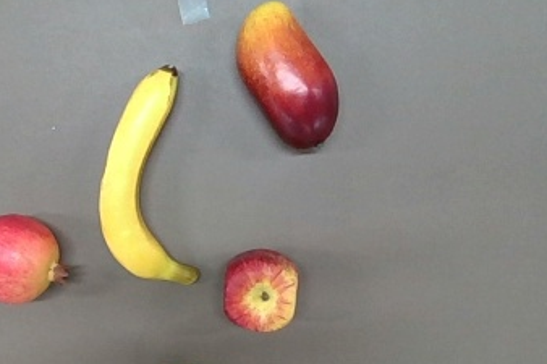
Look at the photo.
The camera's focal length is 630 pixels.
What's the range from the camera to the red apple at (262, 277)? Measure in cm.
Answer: I'd estimate 51 cm.
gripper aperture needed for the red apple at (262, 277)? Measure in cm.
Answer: 6 cm or so.
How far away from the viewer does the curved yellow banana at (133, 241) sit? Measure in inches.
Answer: It's about 21 in away.
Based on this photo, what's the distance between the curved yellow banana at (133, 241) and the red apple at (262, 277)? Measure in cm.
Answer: About 12 cm apart.
